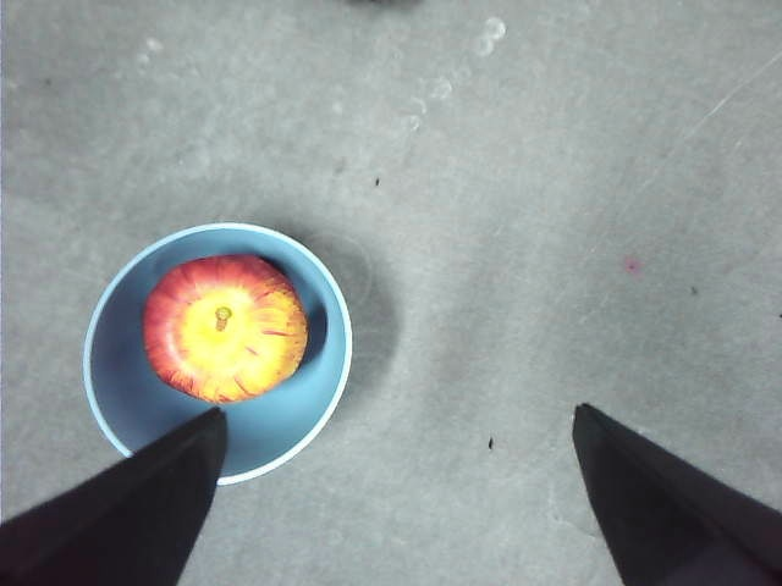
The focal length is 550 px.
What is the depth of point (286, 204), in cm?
32.9
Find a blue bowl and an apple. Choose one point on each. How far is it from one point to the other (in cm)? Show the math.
Blue bowl: at (137, 408), depth: about 26.2 cm
Apple: at (224, 316), depth: about 24.6 cm
Gap across the image: about 6.3 cm
Depth gap = 26.2 - 24.6 = 1.6 cm
Total distance = sqrt(gap across the image^2 + depth gap^2) = sqrt(6.3^2 + 1.6^2) = 6.5 cm
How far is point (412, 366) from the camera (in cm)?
30.7
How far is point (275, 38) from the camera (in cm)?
35.5
